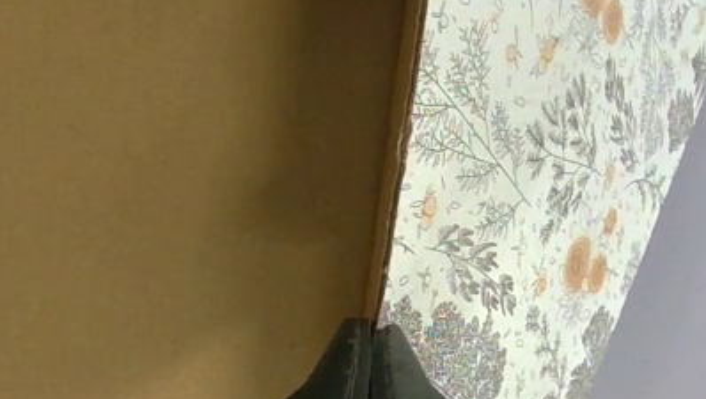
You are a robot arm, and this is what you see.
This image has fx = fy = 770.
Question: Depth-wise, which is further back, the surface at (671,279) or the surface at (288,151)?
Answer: The surface at (671,279)

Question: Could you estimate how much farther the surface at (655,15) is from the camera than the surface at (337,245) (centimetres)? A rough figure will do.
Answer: 38 centimetres

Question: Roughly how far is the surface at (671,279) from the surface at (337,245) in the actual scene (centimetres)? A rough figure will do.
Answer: 56 centimetres

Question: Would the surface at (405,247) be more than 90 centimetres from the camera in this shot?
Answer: No

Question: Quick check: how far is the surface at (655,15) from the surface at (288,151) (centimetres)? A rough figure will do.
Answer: 46 centimetres

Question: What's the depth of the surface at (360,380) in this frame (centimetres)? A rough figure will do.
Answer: 11 centimetres

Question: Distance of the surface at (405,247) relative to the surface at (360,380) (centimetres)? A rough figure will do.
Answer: 25 centimetres

